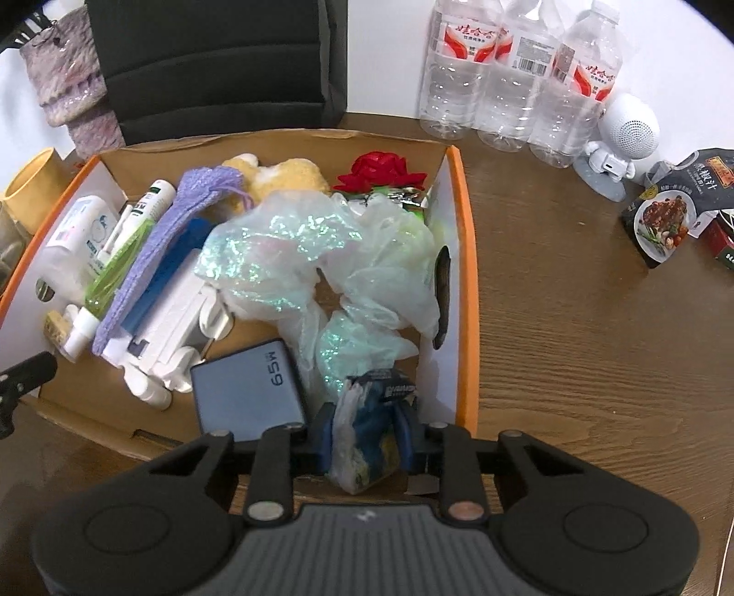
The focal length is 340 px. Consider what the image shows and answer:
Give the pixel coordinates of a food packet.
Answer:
[674,211]

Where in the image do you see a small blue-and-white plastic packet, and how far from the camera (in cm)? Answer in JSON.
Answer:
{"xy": [367, 440], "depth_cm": 12.5}

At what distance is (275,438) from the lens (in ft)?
0.286

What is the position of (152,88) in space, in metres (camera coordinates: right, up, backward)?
(-0.221, 0.246, -0.227)

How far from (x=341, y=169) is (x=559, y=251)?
20.1 centimetres

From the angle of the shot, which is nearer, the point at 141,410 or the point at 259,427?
the point at 259,427

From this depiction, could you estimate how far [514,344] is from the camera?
223 mm

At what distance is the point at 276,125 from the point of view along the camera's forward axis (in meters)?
0.277

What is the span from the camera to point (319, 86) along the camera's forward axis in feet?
0.785

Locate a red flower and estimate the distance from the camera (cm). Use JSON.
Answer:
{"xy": [378, 172], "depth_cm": 21.3}

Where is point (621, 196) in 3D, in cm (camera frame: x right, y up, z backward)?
(31.8, 16.7, -31.7)

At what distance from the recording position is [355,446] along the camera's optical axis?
12.4 centimetres

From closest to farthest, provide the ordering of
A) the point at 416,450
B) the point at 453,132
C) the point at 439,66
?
the point at 416,450 < the point at 439,66 < the point at 453,132

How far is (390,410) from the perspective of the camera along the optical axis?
12.8 cm

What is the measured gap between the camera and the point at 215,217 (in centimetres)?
21.7

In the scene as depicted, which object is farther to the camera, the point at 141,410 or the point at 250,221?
the point at 141,410

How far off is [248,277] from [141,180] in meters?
0.225

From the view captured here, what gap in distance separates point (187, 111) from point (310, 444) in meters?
0.350

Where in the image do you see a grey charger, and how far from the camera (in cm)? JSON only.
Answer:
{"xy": [247, 389], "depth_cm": 16.8}

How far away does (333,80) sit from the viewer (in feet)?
0.849

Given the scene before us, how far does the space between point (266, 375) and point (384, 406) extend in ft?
0.245
